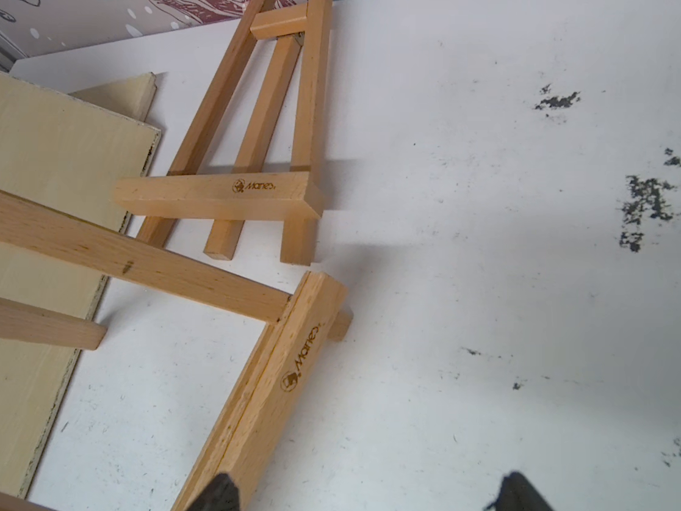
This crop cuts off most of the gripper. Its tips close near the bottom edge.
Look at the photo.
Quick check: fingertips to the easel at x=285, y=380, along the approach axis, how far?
~9.9 centimeters.
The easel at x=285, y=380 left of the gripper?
Yes.
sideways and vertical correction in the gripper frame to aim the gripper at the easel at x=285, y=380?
Left by 4.3 centimeters, then down by 5.7 centimeters.
